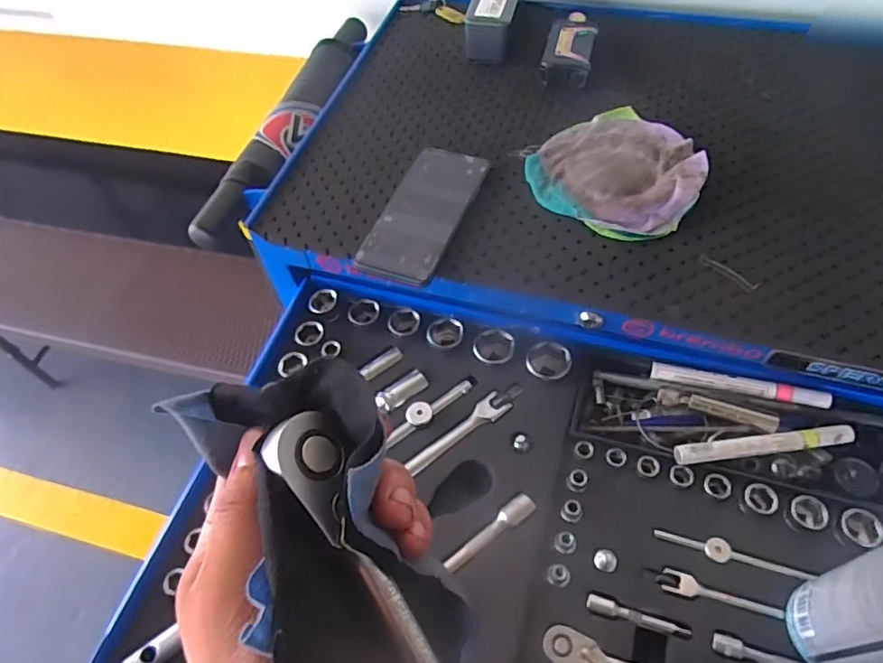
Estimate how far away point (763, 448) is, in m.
0.457
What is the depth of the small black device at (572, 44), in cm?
64.6
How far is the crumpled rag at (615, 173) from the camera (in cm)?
54.6
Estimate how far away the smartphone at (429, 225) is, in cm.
53.7
